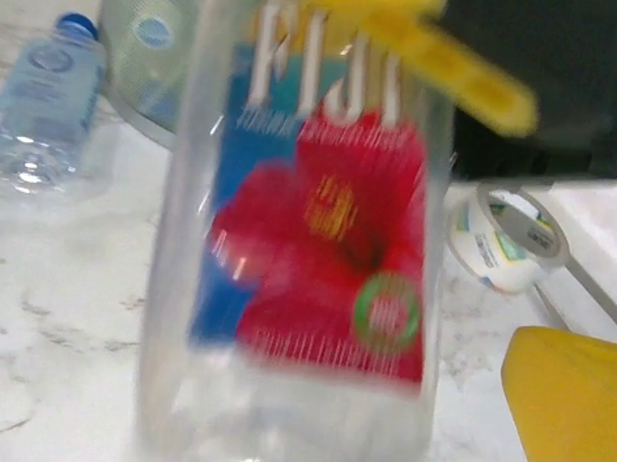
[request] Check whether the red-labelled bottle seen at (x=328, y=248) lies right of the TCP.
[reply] yes
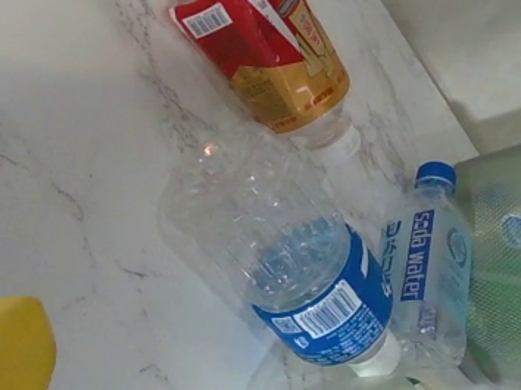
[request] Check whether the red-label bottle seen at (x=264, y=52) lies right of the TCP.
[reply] no
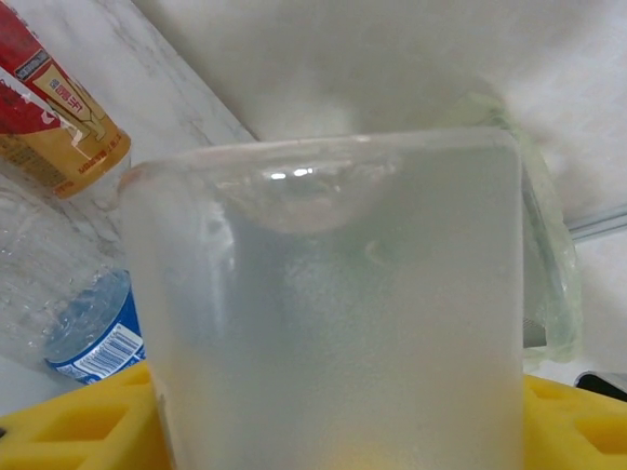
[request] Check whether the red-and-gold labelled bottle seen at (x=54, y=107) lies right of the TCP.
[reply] no
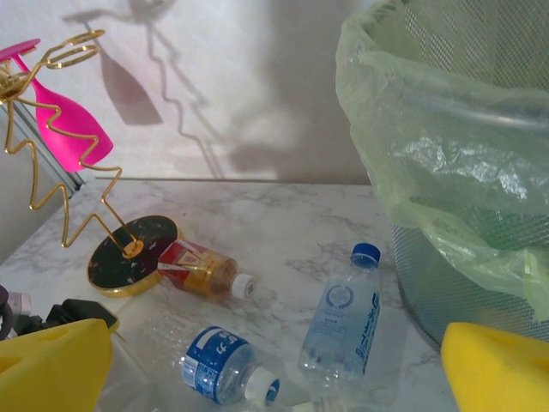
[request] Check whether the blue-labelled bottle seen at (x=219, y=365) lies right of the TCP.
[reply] no
